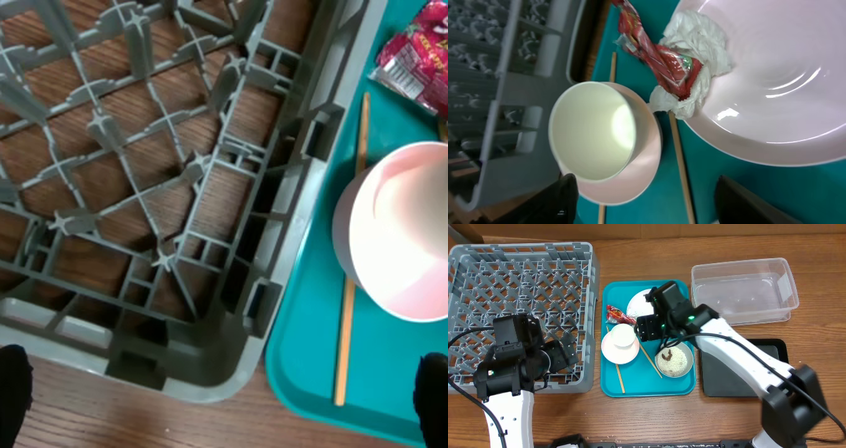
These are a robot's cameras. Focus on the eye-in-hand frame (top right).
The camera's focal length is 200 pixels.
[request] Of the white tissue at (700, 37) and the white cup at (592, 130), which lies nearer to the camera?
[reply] the white tissue
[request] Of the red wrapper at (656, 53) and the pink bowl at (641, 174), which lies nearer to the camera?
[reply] the red wrapper
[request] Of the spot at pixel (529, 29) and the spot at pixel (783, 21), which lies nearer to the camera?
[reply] the spot at pixel (783, 21)
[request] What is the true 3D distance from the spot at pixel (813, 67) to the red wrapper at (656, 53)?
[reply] About 128 millimeters.
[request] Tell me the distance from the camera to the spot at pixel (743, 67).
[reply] Around 184 millimeters.
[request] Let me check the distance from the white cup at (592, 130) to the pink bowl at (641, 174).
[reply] My estimate is 67 millimeters.
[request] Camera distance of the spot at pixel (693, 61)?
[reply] 172 millimeters or so.
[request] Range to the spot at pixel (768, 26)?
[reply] Approximately 175 millimeters.
